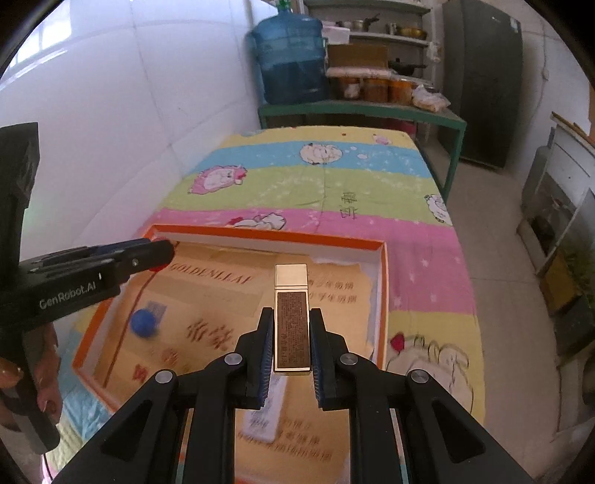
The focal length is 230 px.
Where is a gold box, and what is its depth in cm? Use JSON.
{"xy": [292, 317], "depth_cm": 11.2}
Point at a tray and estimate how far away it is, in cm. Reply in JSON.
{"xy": [383, 298], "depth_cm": 17.8}
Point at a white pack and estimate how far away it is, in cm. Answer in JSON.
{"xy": [266, 413], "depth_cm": 14.0}
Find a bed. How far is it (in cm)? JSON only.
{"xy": [335, 179], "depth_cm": 35.5}
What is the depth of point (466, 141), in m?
1.27
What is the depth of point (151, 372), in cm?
17.5
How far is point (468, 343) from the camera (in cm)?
16.0
